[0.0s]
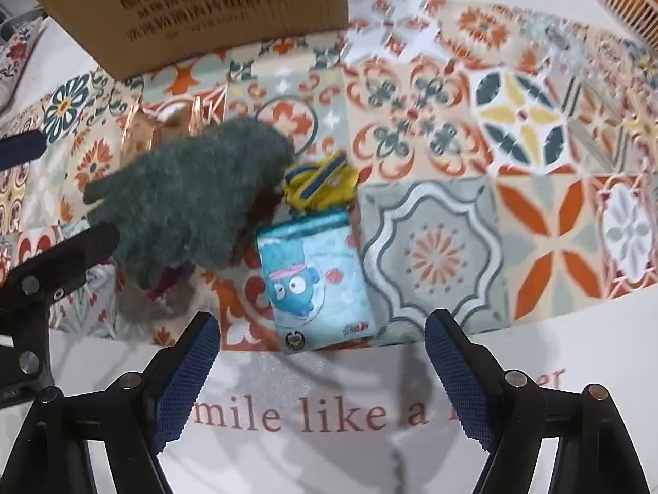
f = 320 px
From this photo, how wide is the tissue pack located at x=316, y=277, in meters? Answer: 0.052 meters.
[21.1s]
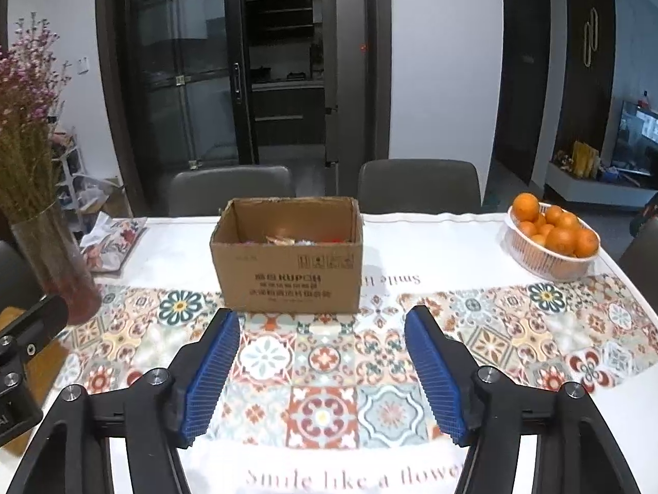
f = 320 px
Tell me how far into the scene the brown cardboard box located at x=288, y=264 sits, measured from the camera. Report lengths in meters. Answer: 0.471 meters.
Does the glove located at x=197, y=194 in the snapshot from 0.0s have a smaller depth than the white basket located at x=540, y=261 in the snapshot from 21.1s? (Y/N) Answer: Y.
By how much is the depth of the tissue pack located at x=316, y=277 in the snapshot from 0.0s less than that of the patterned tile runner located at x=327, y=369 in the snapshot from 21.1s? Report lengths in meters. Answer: 0.276 meters.
